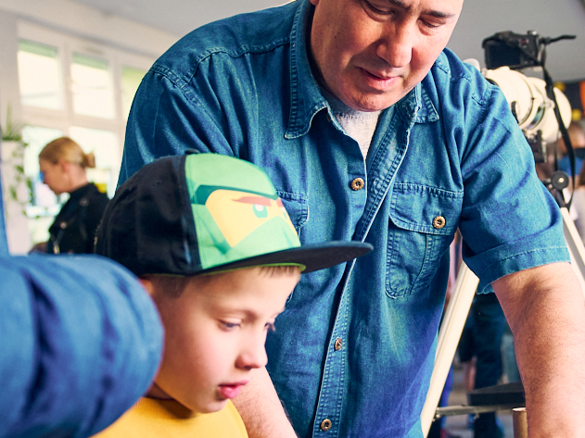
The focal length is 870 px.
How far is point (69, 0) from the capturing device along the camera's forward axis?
28.8 ft

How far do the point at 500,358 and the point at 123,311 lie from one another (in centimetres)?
363

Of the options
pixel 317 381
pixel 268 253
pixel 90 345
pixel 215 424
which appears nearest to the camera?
pixel 90 345

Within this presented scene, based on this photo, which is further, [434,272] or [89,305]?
[434,272]

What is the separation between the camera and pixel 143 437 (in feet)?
2.80

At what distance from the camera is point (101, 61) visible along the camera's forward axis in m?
9.39

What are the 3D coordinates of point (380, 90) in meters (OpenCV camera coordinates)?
(0.13, -0.18, 1.23)

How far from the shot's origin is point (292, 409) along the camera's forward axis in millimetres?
1249

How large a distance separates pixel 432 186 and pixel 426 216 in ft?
0.15

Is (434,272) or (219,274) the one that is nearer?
(219,274)

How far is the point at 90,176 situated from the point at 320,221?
27.2 feet

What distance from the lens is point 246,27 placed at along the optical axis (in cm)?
134

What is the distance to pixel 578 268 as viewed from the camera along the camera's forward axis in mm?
1876

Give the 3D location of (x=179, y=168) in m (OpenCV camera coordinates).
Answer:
(-0.10, -0.05, 0.83)

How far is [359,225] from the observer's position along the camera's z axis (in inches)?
50.0

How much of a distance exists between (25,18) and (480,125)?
754 centimetres

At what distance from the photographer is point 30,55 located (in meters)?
8.46

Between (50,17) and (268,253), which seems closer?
(268,253)

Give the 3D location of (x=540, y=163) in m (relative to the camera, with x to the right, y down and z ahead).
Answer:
(0.58, -0.13, 1.97)

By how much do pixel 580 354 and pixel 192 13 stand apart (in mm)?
8462

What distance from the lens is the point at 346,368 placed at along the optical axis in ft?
4.14

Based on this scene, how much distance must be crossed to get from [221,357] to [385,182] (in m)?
0.51

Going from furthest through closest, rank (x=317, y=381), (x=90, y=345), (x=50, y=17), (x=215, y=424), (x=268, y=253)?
1. (x=50, y=17)
2. (x=317, y=381)
3. (x=215, y=424)
4. (x=268, y=253)
5. (x=90, y=345)
